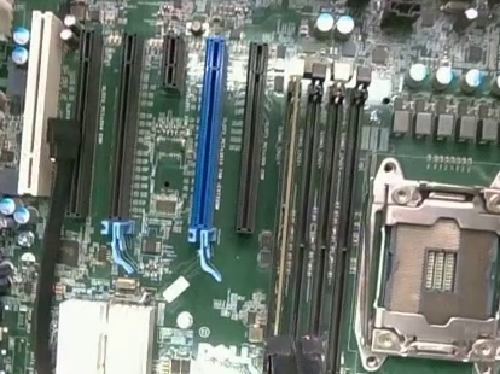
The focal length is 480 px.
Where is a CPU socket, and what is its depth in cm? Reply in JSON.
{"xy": [441, 245], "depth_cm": 22.9}
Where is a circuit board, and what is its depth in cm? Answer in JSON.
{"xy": [213, 323], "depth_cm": 23.5}
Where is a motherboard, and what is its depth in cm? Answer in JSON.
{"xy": [313, 152], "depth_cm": 23.1}
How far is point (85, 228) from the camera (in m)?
0.237
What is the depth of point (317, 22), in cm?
22.5
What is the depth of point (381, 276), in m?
0.230
